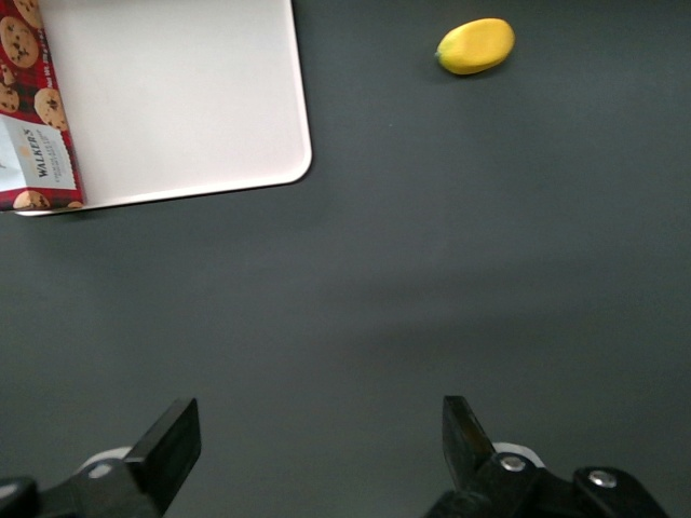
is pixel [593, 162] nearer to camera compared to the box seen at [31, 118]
No
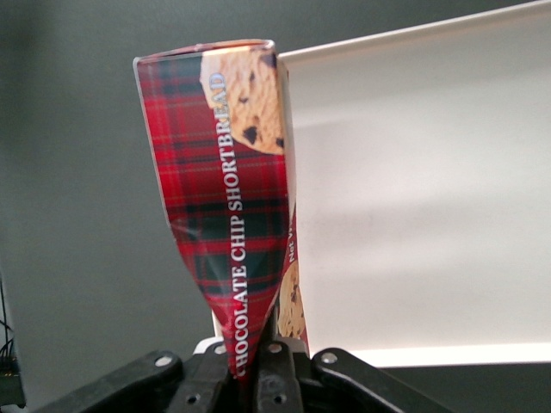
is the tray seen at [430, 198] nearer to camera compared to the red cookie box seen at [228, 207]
No
